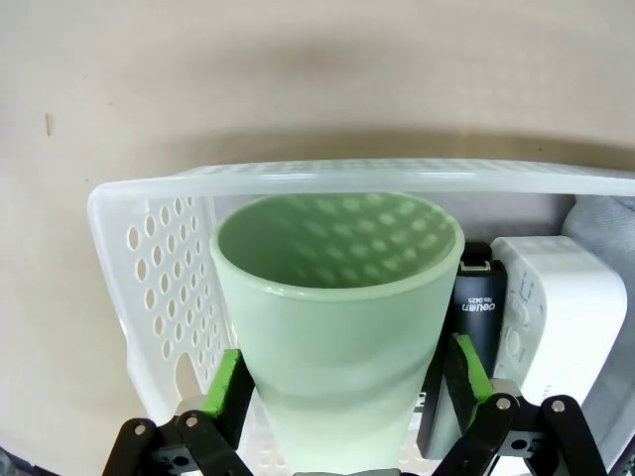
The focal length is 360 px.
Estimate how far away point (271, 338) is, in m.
0.099
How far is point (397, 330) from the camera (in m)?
0.094
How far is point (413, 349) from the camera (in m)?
0.103
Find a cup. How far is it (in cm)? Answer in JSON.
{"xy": [338, 297], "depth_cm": 8.4}
